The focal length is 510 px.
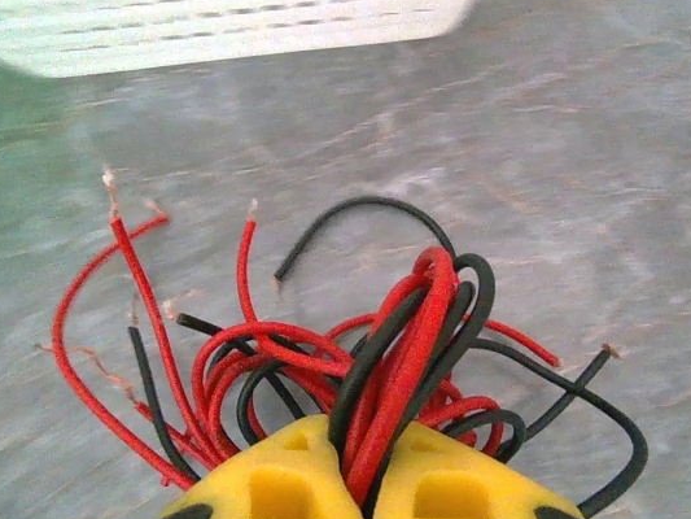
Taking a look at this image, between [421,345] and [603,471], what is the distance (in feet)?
0.45

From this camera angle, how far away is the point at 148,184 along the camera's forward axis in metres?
0.22

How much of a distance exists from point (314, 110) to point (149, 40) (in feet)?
0.23

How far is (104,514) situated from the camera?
18.9cm

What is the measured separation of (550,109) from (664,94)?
0.05 meters

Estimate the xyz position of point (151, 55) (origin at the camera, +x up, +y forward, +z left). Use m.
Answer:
(0.086, 0.217, 0.082)

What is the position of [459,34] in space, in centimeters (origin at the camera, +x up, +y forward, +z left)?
(9.8, 21.7, -5.0)

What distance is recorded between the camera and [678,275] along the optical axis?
18.1 centimetres

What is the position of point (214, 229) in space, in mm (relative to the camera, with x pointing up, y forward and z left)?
(12, 210, 53)

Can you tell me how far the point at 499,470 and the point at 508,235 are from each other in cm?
13.5

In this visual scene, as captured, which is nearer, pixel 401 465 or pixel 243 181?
pixel 401 465

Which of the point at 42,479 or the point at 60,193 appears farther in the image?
the point at 60,193

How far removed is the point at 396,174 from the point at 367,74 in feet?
0.16

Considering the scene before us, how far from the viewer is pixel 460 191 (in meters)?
0.20

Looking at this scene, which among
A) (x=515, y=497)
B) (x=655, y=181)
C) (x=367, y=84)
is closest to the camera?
(x=515, y=497)

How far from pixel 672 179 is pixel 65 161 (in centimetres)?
25.3

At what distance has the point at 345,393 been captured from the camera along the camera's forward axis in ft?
0.26

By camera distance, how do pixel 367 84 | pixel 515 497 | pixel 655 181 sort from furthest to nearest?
pixel 367 84, pixel 655 181, pixel 515 497

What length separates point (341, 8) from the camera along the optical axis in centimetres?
19.8

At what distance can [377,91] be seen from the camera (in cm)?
21.5

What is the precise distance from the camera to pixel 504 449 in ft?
0.49

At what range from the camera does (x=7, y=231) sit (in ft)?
0.73

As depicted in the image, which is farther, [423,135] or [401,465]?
[423,135]
